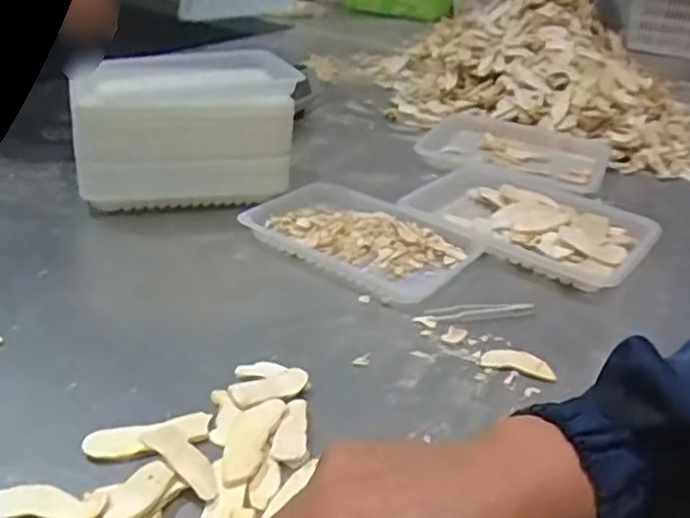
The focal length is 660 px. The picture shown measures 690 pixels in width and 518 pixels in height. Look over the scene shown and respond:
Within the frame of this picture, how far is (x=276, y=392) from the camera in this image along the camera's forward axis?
49.0 cm

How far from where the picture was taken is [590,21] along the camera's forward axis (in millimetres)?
1233

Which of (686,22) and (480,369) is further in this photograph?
(686,22)

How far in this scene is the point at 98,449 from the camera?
1.409 ft

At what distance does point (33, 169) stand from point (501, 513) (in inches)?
28.79

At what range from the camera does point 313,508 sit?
0.894ft

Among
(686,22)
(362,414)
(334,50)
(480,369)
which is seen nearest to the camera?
(362,414)

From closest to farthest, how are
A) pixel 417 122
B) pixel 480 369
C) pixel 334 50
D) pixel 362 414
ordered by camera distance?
pixel 362 414 → pixel 480 369 → pixel 417 122 → pixel 334 50

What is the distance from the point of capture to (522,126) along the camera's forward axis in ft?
3.547

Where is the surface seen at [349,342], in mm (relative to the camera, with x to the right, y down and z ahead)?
(4, 72, 571)

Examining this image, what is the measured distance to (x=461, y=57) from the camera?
47.53 inches

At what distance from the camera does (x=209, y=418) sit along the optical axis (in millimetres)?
468

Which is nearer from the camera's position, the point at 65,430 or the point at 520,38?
the point at 65,430

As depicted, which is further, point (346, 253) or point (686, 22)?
point (686, 22)

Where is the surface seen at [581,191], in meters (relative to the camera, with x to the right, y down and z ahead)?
(0.310, -0.088, 0.869)

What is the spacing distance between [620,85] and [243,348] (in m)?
0.899

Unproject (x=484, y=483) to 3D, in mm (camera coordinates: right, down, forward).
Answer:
(57, 92, 272)

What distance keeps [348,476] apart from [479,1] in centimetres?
197.2

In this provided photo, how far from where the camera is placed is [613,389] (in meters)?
0.317

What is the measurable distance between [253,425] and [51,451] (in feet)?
0.431

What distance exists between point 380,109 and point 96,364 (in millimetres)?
797

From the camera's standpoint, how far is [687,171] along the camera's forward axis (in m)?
1.049

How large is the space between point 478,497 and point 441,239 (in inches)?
18.97
